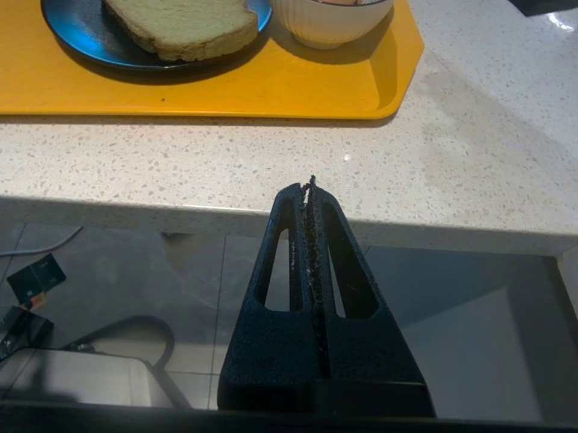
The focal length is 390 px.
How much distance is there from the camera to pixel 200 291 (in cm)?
110.3

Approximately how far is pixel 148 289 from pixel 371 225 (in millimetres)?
947

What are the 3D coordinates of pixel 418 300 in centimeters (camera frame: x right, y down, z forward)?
(20.3, 13.3, 62.9)

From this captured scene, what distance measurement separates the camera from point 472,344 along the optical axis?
47.5 cm

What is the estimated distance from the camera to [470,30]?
1.345 ft

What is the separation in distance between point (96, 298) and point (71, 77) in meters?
0.894

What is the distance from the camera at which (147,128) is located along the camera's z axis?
0.293 meters

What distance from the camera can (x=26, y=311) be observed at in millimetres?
961

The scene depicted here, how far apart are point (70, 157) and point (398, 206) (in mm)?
241

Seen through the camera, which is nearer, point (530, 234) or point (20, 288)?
point (530, 234)

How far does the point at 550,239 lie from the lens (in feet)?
0.993

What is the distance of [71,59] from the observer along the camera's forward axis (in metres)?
0.316

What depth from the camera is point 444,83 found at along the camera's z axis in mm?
362

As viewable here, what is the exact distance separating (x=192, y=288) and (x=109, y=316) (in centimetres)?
23.5

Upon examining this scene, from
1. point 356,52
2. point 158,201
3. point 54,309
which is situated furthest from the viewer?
point 54,309

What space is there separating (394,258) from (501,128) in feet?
1.420

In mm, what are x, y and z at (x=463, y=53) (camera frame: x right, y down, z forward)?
(169, -159, 388)

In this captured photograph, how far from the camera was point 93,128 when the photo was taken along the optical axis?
28.6 cm

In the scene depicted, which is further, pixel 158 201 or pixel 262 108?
pixel 262 108

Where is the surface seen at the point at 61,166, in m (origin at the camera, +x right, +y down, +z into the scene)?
(-0.163, -0.036, 0.267)

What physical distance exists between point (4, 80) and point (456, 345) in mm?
564

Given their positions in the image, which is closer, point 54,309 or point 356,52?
point 356,52

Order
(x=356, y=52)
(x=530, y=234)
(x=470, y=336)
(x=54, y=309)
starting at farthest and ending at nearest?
(x=54, y=309), (x=470, y=336), (x=356, y=52), (x=530, y=234)
